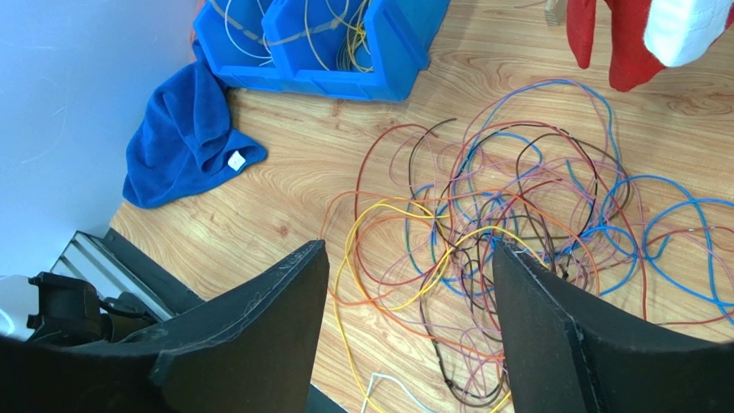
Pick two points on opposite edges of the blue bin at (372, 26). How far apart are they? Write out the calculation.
Physical size ≈ 20.3 cm
Endpoints: (263, 26), (439, 26)
Apparent size = 439 - 263 = 176 px
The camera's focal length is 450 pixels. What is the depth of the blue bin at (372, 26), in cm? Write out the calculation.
Depth = focal length × physical size / apparent size = 450 × 20.3 / 176 = 51.9 cm
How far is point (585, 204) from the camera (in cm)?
37.7
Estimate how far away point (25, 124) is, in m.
0.627
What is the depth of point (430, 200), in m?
0.442
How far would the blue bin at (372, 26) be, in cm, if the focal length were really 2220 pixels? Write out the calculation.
Depth = focal length × physical size / apparent size = 2220 × 20.3 / 176 = 256.1 cm
